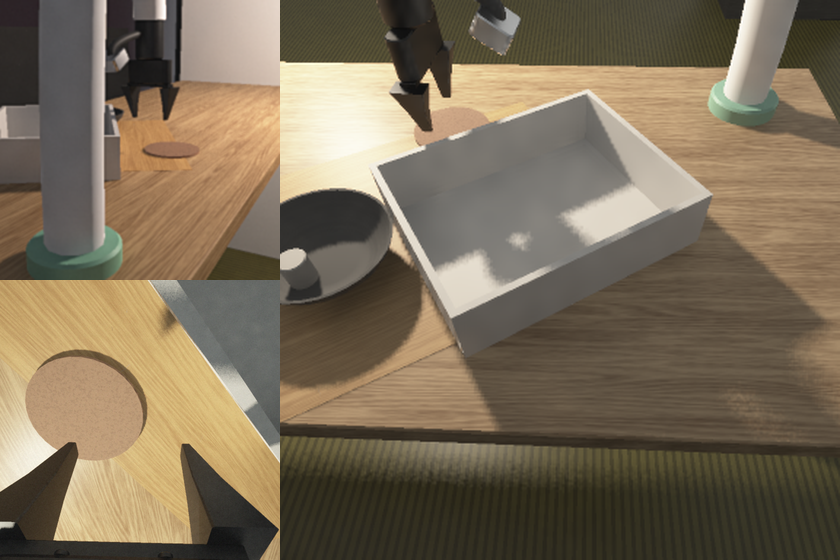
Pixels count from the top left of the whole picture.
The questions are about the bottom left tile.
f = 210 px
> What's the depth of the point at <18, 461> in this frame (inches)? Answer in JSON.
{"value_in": 8.5}
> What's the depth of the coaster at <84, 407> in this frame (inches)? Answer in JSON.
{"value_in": 6.8}
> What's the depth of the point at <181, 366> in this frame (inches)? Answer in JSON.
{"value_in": 6.0}
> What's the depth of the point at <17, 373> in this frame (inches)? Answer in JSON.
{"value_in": 6.5}
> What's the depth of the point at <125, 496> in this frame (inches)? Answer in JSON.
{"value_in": 9.2}
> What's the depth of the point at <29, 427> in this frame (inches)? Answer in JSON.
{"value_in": 7.6}
